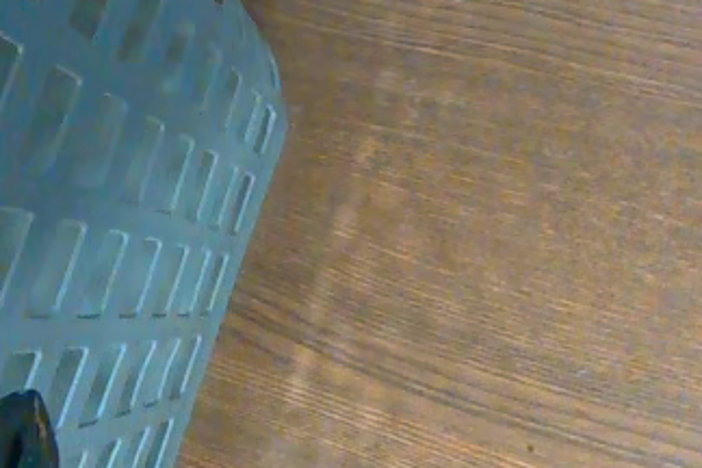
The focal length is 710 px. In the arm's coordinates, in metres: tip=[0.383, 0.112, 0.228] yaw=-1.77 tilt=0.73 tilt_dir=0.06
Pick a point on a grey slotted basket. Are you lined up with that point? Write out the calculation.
Grey slotted basket: at (1, 122)
Going straight down, the gripper lands at: (518, 378)
Gap right in the image ~ -0.102 m
Gap up in the image ~ 0.060 m
Image right, in the arm's axes = (cos(yaw), sin(yaw)) = (cos(-1.77), sin(-1.77)) = (-0.198, -0.980)
Image up, in the arm's axes = (-sin(yaw), cos(yaw)) = (0.980, -0.198)
Move = gap right * image right + gap up * image up = -0.102 * (-0.198, -0.980) + 0.060 * (0.980, -0.198) = (0.079, 0.088) m
Target = tip + move = (0.383, 0.112) + (0.079, 0.088) = (0.462, 0.200) m
Distance to move = sqrt(0.079**2 + 0.088**2) = 0.118 m
Lined up (within 0.02 m)? 0.118 >= 0.02, so no
